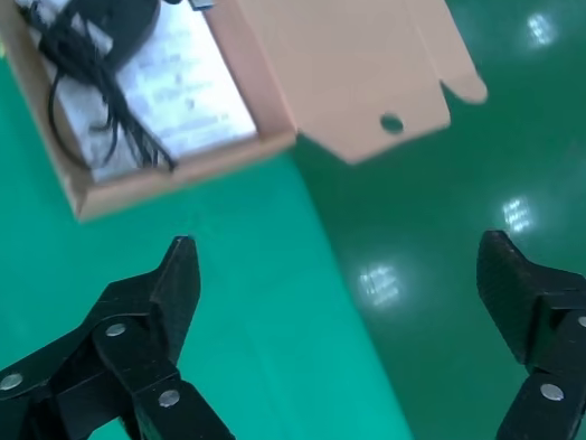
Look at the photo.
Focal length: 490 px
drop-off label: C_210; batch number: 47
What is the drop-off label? C_210
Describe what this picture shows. Black gripper fingers reach in from the bottom corners over a bright green surface and a shiny dark green floor, with an open cardboard box holding a black cable and a round black object at the top left.
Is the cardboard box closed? No, it's open.
Determine whether point (24, 282) or point (167, 208) is closer to the camera. point (24, 282)
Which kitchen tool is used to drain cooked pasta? A colander
